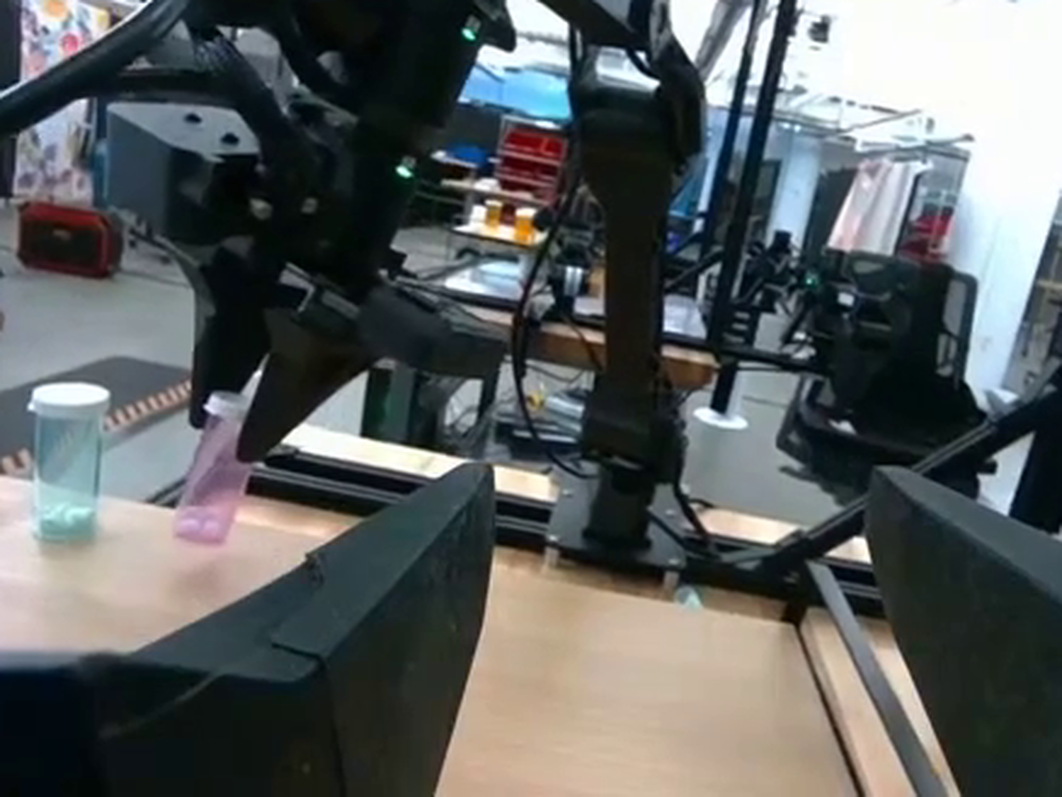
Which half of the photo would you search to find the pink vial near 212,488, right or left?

Left.

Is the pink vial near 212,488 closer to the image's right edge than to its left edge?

No.

